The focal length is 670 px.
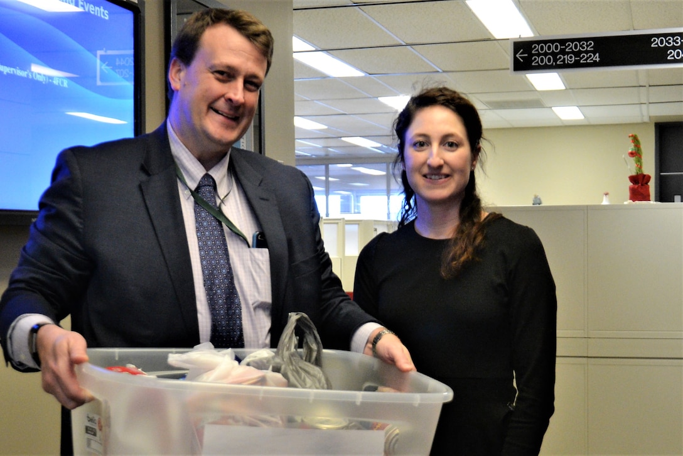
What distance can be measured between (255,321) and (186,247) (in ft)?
0.56

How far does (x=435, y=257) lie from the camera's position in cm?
149

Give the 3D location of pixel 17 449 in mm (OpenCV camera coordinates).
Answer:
(-852, 583, 1769)

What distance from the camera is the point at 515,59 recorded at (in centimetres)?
494

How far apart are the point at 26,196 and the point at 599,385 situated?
2.49 m

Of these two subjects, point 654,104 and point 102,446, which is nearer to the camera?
point 102,446

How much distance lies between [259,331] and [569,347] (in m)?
2.30

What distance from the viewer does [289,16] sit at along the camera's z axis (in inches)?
134

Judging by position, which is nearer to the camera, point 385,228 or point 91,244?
point 91,244

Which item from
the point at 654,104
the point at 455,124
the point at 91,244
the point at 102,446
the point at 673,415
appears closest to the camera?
the point at 102,446

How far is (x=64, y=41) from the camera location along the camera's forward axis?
1.82m

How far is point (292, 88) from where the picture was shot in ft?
11.6

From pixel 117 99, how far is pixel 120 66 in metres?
0.11

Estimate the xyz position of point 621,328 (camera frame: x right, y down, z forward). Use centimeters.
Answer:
(127, 45, 304)

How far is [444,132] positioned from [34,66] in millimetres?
1066

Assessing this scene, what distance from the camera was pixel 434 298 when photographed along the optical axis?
4.71 feet

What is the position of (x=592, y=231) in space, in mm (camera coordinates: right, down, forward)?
(1152, 16, 3084)

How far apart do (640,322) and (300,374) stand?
2.60 metres

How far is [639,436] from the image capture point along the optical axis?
9.84 ft

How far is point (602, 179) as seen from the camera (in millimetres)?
11117

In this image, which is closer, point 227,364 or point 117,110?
point 227,364

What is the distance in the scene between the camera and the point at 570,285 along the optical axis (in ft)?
10.2

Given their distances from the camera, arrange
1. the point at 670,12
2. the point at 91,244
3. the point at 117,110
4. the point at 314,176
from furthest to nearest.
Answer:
the point at 314,176
the point at 670,12
the point at 117,110
the point at 91,244
